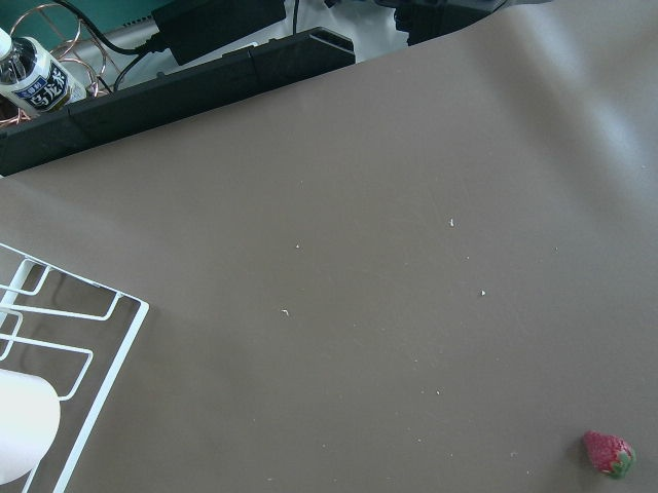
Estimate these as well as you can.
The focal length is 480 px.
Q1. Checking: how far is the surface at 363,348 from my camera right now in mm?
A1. 418mm.

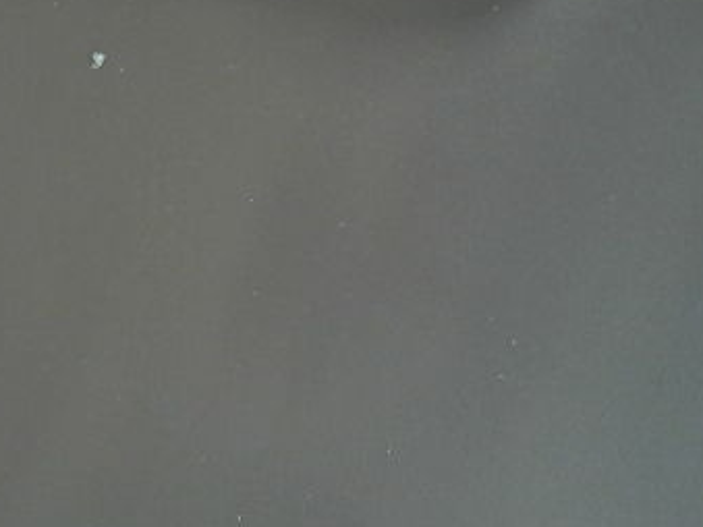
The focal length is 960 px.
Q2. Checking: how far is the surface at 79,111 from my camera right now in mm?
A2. 333mm.

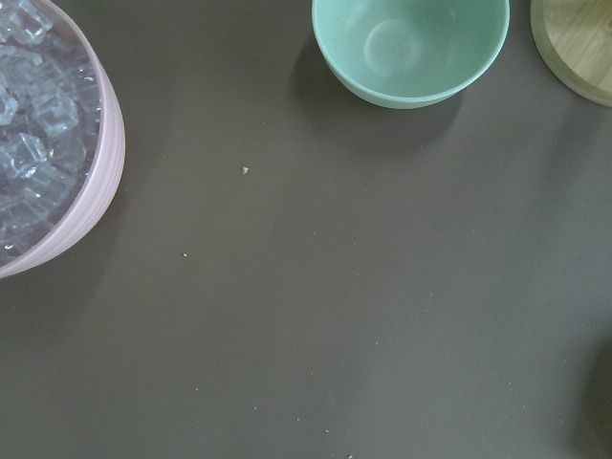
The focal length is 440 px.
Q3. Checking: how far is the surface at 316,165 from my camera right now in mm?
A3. 351mm.

